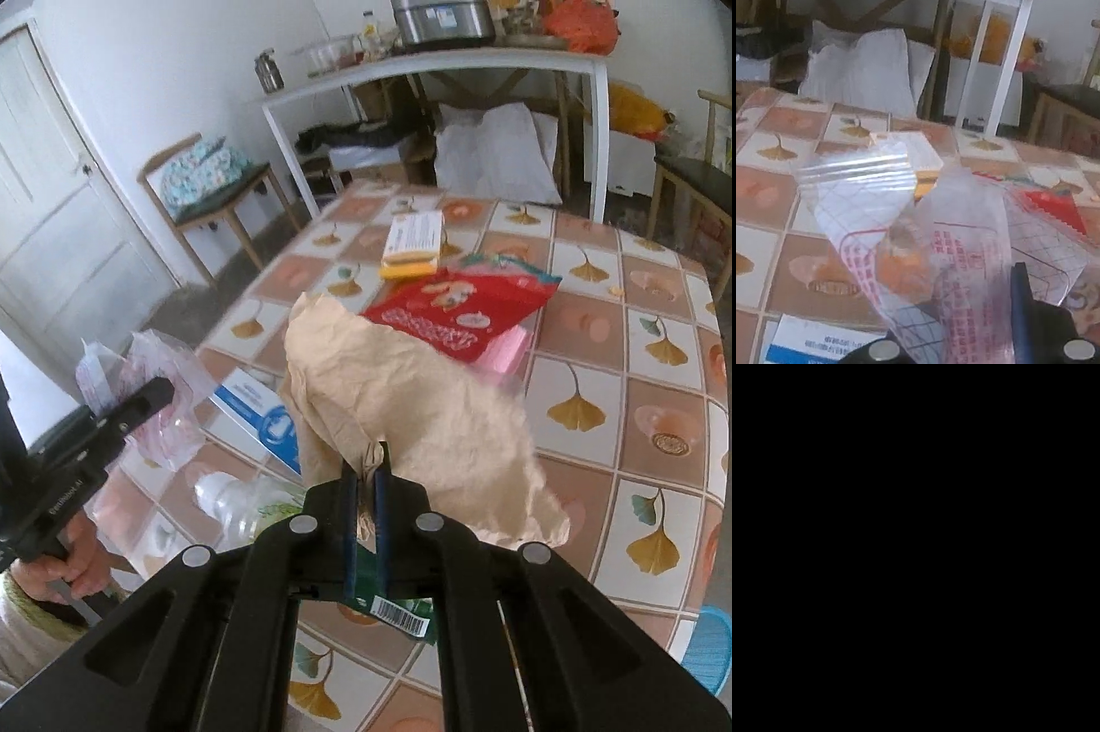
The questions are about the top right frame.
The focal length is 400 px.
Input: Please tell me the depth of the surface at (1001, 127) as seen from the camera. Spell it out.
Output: one thousand nine hundred thirty-six millimetres
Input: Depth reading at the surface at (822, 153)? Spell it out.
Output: four hundred ninety-nine millimetres
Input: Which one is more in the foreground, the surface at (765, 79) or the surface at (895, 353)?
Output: the surface at (895, 353)
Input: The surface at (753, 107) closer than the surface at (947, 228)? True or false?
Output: false
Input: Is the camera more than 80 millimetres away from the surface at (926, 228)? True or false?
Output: true
